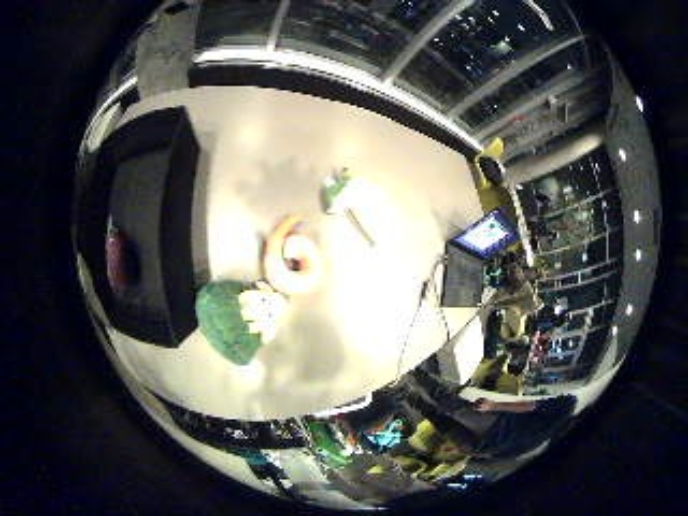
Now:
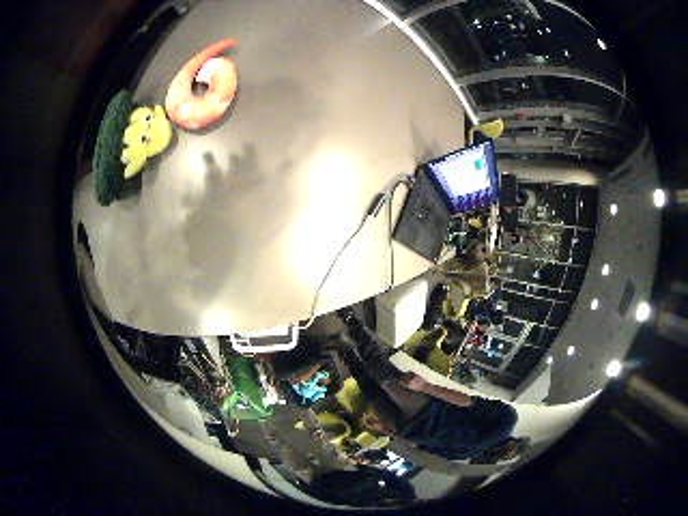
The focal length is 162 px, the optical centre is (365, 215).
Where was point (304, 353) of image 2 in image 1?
[376, 408]
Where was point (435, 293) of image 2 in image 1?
[491, 321]
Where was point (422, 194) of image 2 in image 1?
[456, 262]
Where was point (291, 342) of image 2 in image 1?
[366, 401]
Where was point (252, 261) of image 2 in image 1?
[358, 355]
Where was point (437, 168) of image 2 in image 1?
[462, 239]
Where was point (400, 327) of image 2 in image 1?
[463, 365]
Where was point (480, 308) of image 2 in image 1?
[540, 317]
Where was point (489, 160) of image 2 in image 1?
[500, 220]
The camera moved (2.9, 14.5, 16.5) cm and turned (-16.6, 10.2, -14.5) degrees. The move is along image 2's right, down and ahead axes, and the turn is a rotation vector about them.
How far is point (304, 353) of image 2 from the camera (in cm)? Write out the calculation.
Same point in image 1: (376, 408)
Lens distortion: too large to triangulate
Depth by eye ≈ 94.1 cm
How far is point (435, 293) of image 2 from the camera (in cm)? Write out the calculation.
Same point in image 1: (491, 321)
Lens distortion: too large to triangulate
Depth by eye ≈ 230.3 cm
